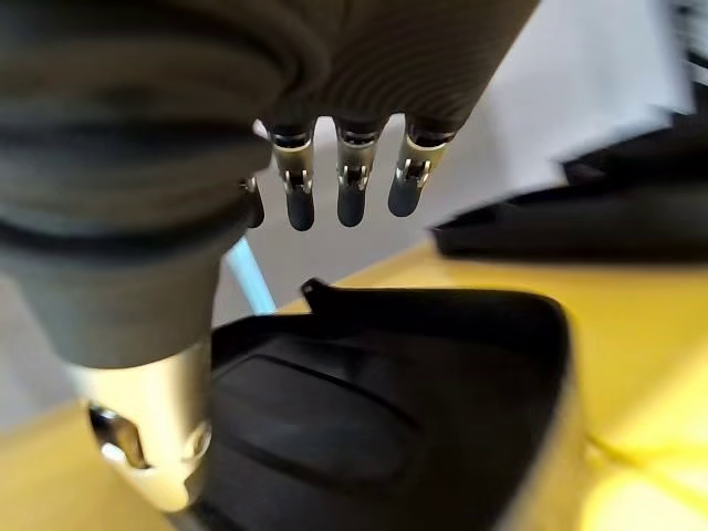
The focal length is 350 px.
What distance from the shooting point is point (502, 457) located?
0.574ft

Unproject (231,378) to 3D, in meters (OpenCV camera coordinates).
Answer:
(-0.091, 0.083, 0.300)

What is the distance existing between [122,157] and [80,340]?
36mm

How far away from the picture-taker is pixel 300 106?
83 mm

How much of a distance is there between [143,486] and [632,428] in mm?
222

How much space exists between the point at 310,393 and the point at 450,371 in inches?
4.04

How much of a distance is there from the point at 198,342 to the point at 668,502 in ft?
0.649

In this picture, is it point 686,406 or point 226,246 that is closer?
point 226,246

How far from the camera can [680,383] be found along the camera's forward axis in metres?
0.190

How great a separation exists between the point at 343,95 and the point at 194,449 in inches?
3.88

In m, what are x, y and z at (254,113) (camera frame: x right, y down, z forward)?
(-0.015, -0.030, 0.063)

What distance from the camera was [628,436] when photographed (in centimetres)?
17.6

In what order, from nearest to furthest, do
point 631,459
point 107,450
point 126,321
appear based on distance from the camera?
point 126,321, point 107,450, point 631,459

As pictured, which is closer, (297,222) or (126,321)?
(126,321)

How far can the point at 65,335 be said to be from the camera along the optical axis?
2.48 inches

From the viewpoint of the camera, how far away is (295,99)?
0.077 meters

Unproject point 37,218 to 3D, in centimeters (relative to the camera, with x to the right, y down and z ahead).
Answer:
(-4.5, -1.0, 5.3)

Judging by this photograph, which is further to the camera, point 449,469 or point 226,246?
point 449,469

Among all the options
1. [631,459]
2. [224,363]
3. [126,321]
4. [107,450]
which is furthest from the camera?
[224,363]

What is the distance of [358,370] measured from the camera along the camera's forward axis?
0.880 ft

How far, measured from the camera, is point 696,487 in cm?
14.3

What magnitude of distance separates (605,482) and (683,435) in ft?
0.151

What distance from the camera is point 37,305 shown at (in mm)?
61
